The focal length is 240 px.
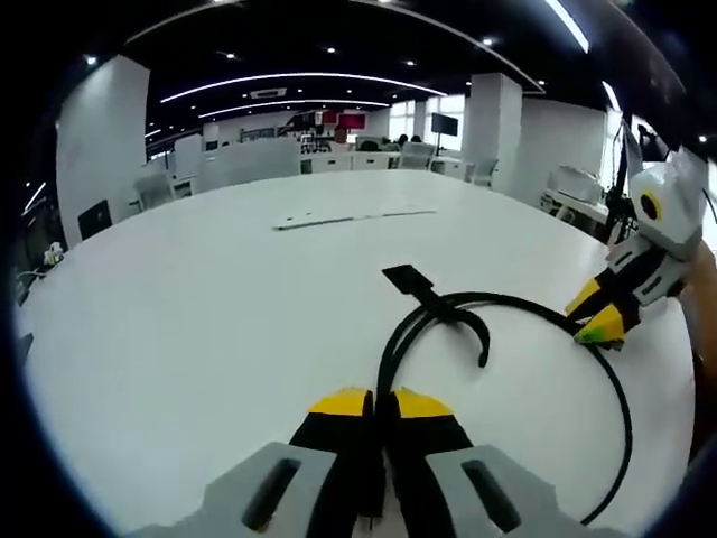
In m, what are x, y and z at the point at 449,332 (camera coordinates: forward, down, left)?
(0.168, 0.041, -0.056)

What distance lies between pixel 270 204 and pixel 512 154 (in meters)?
4.38

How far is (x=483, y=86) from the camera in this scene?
2872 millimetres

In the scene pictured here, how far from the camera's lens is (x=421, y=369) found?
0.14m

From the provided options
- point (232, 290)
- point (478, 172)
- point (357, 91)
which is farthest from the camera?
point (357, 91)

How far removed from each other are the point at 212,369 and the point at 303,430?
105 millimetres

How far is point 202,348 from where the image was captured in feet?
0.45

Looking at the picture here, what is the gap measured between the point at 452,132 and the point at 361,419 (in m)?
4.33

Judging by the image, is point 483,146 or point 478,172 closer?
point 478,172

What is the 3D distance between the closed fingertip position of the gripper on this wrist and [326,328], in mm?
55

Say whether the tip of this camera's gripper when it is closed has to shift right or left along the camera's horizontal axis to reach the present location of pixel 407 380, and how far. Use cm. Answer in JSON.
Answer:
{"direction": "right", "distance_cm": 2.2}

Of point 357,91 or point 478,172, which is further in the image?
point 357,91

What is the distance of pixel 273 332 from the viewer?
0.524 ft

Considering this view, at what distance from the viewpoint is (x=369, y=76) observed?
383.6 cm

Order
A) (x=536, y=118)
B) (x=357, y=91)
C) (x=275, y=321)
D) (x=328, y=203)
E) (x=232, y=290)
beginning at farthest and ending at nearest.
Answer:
(x=357, y=91)
(x=536, y=118)
(x=328, y=203)
(x=232, y=290)
(x=275, y=321)

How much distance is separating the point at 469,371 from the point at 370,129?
22.971 feet

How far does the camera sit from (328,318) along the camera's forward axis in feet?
0.58

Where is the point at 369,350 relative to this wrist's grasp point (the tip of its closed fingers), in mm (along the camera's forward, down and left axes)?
(28, -2, 1)

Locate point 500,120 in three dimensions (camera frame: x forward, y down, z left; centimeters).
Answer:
(288.1, -258.4, -207.6)

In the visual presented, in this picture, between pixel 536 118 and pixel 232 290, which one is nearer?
pixel 232 290

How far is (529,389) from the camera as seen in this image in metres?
0.12

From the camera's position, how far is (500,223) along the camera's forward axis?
16.18 inches

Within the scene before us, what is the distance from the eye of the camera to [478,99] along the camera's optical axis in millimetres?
3063

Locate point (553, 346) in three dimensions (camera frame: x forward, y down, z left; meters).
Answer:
(0.148, 0.058, -0.148)

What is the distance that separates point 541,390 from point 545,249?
0.30 metres

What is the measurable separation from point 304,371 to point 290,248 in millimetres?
180

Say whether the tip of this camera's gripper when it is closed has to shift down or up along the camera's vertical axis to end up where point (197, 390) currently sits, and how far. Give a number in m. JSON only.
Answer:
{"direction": "down", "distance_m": 0.022}
